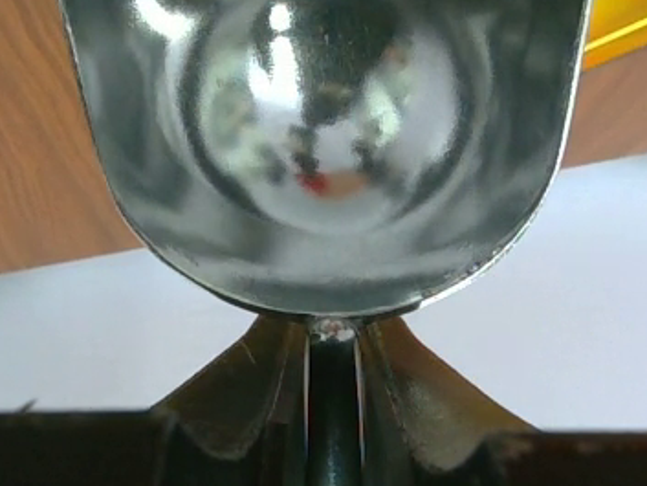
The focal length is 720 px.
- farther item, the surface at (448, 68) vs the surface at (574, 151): The surface at (574, 151)
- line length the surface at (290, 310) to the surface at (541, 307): 57.5 centimeters
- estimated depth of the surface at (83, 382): 55.2 centimeters
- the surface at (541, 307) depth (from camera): 63.7 centimeters
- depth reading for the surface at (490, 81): 8.4 centimeters
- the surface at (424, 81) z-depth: 8.4 centimeters
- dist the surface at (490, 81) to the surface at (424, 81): 0.8 centimeters
